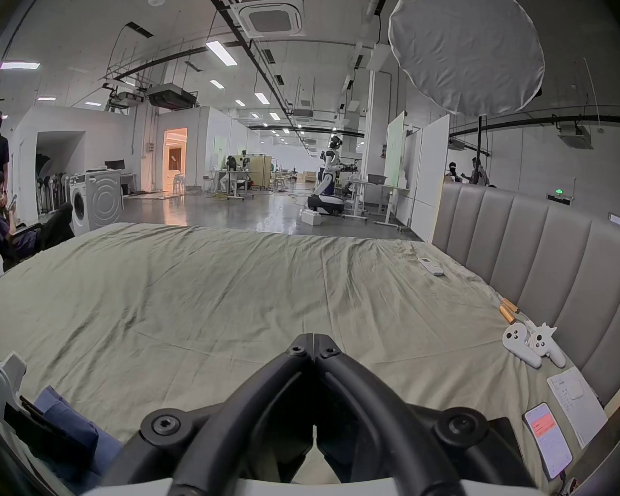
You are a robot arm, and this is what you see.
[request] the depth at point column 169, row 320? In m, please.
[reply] 0.37
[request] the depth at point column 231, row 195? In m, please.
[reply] 5.61
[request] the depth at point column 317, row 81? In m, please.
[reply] 5.99
